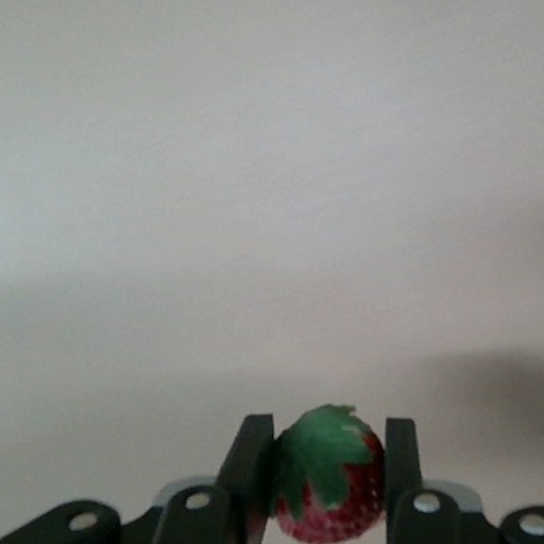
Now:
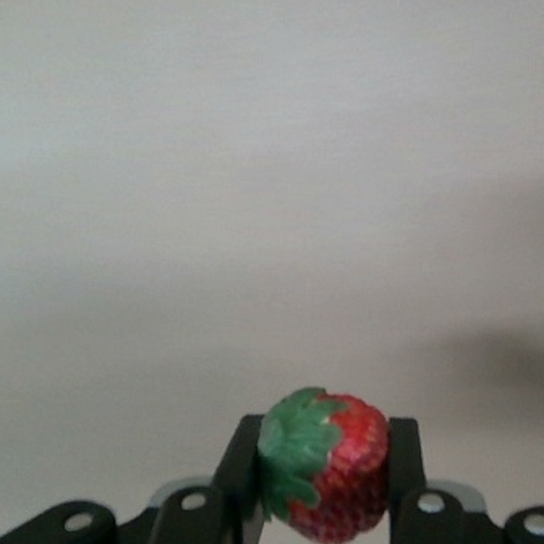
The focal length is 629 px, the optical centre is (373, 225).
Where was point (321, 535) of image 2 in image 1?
moved
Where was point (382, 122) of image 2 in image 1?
[456, 247]
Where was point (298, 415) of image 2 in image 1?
moved
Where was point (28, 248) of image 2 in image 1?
[82, 350]
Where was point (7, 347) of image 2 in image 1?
[56, 447]
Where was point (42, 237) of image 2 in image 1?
[98, 339]
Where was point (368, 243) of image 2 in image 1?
[437, 370]
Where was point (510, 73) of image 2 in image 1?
out of view
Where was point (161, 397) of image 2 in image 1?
hidden
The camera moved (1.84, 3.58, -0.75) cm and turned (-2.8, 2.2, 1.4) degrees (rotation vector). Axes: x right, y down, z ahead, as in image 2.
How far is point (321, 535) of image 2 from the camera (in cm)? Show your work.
In image 1: it moved, so can't triangulate
Estimated depth: about 13.6 cm
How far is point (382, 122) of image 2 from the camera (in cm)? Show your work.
In image 1: (456, 247)
Lens distortion: small
Without the rotation = (456, 247) rotated by (2.8, -2.2, -1.4) degrees = (432, 214)
Disparity in y = 214 - 122 = 92 px
Pixels from centre = 214 - 225 = -11 px
Depth = (focal length * move down - pixels from centre * move ahead) / disparity = (629 * 3.58 - (-11) * (-0.75)) / 92 = (2251.82 - 8.25) / 92 = 2243.57 / 92 = 24.4 cm
